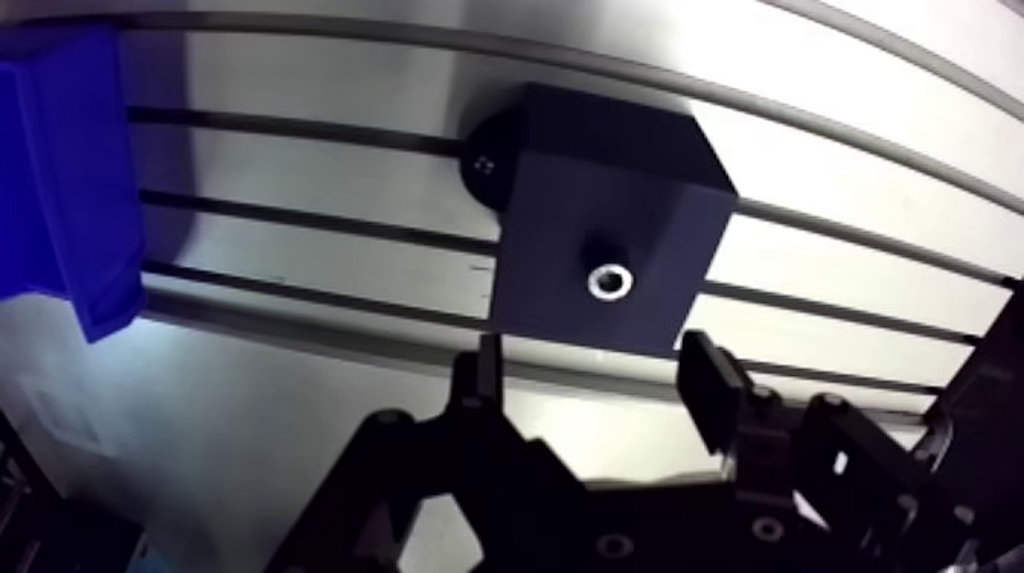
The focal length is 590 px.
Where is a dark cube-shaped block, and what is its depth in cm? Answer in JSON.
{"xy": [624, 194], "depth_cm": 18.4}
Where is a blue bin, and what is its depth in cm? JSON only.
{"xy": [72, 241], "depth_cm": 22.1}
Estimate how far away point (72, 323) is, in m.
0.336
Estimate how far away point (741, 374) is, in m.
0.144
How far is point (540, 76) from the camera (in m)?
0.230
